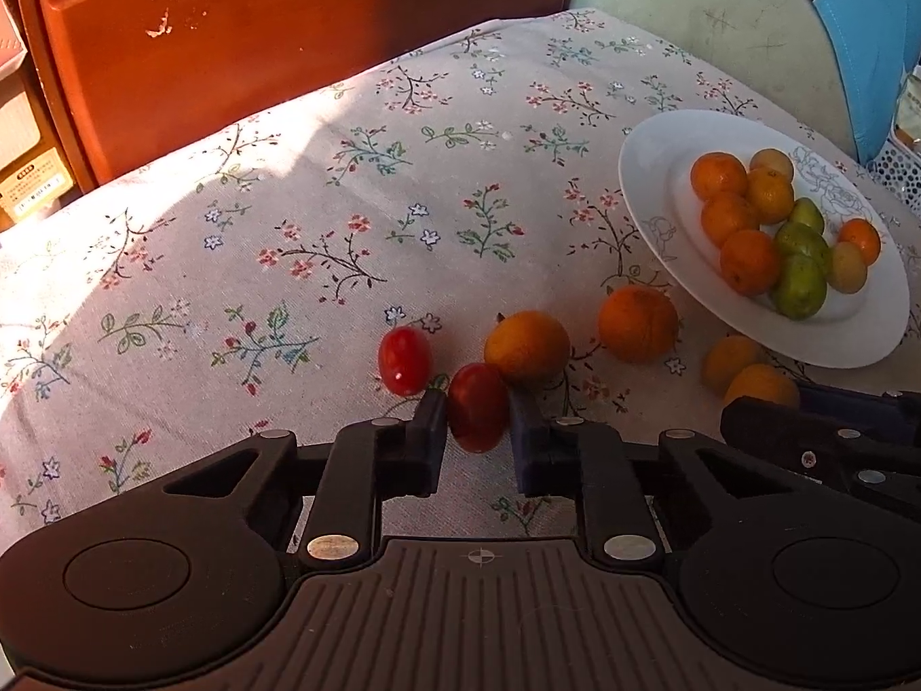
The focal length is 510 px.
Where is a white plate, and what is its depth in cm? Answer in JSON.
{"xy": [853, 330], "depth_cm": 21.4}
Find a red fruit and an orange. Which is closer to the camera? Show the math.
Red fruit: pixel (476, 391), depth ≈ 14.8 cm
Orange: pixel (638, 318), depth ≈ 19.0 cm
Comparison: 14.8 < 19.0
Closer to the camera: red fruit
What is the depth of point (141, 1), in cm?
19.1
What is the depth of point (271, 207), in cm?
23.5
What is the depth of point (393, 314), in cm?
20.4
